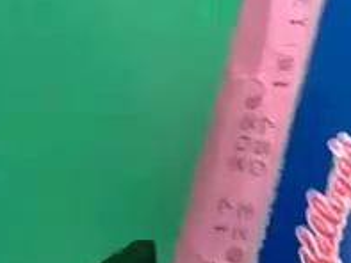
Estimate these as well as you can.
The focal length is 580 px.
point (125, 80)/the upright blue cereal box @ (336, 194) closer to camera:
the upright blue cereal box @ (336, 194)
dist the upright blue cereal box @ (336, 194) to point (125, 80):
0.156 meters
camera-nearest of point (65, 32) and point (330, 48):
point (330, 48)
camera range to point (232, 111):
0.083 meters
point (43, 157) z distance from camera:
0.222 meters
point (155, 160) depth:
0.215 meters
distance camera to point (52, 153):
0.222 meters
